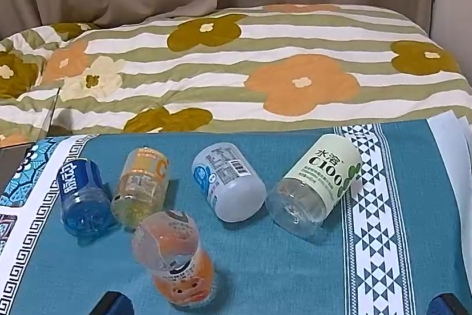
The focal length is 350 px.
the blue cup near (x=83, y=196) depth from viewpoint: 14.0 in
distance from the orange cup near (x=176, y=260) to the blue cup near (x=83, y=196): 6.7 in
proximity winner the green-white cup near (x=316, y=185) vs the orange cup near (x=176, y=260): the orange cup
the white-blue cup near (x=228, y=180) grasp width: 2.3 in
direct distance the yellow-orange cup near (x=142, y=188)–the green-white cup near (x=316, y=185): 7.4 in
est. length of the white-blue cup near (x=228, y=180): 3.7 in
